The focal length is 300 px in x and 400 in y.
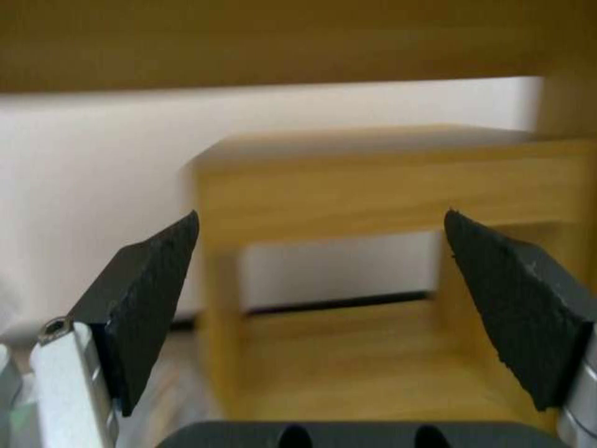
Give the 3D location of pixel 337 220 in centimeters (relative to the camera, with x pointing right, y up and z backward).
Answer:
(5.1, 0.2, -41.5)

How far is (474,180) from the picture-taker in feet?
1.32

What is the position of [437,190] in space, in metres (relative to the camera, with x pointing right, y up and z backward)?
(0.186, 0.033, -0.406)

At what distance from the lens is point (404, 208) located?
411mm

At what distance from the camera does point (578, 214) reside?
40.7 centimetres

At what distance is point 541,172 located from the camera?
0.40 metres

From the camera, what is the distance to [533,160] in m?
0.40

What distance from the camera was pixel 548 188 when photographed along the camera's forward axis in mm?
402

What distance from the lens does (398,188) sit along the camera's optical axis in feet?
1.33

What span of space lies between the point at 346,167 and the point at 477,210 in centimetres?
18.6

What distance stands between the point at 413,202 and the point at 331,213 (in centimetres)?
11.4

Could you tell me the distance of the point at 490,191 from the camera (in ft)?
1.32

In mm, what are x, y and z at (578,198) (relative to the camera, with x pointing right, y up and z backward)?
(377, 24, -403)

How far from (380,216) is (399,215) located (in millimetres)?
26

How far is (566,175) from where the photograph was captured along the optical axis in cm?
39.7
